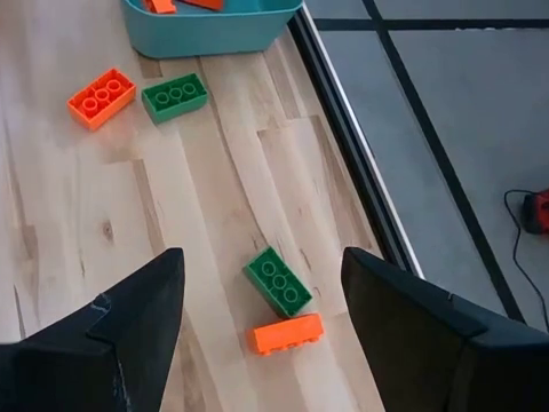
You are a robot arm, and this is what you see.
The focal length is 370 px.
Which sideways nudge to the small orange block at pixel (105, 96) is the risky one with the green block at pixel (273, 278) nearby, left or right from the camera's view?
right

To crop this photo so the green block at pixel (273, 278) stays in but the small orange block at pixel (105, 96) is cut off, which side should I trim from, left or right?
left

